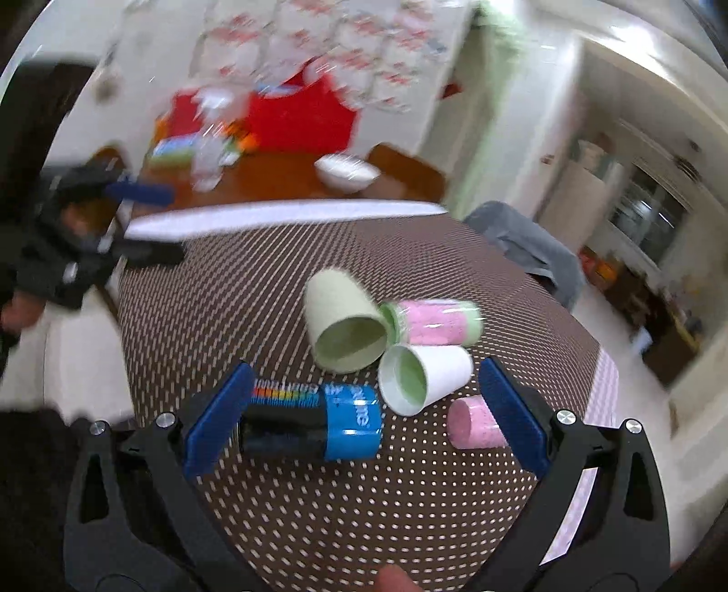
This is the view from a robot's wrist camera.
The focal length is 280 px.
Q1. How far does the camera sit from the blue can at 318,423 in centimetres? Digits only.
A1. 18.0

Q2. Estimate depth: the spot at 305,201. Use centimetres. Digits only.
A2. 59.9

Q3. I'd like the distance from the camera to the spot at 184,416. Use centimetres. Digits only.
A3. 6.7

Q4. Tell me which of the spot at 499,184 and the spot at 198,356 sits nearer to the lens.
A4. spot at 198,356

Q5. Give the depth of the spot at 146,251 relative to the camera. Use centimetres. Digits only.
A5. 11.2

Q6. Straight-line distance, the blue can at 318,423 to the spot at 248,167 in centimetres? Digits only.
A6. 72.1

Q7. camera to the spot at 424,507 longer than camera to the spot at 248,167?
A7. No.

